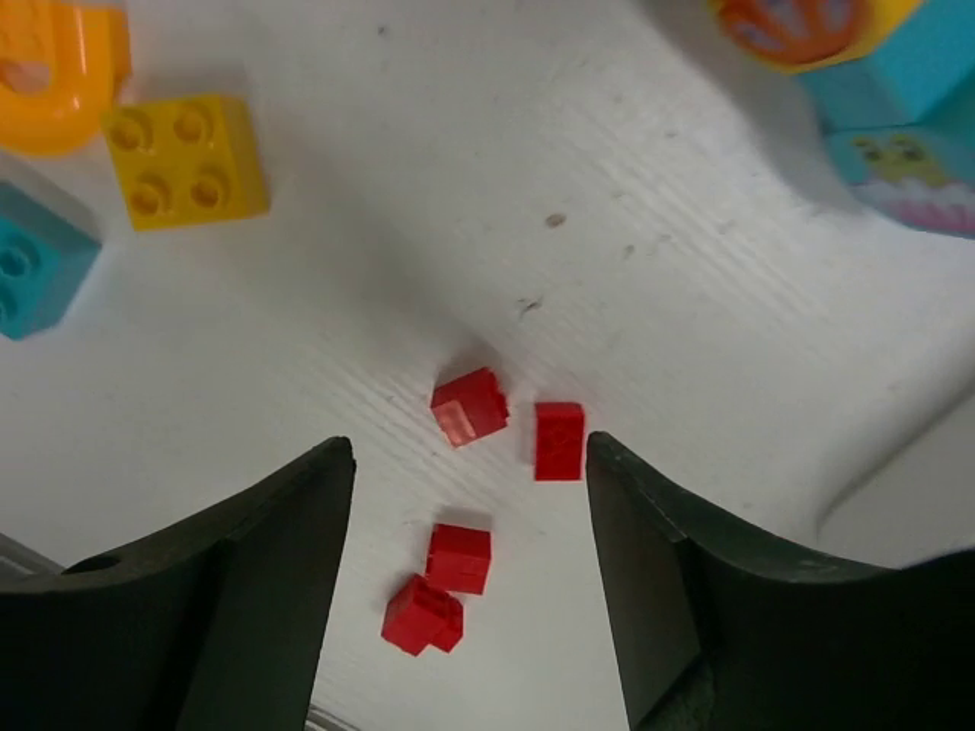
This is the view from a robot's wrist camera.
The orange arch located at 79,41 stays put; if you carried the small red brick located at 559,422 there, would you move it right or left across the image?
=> Left.
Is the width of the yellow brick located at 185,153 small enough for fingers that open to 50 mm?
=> Yes.
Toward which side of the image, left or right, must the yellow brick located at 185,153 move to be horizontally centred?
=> Right.
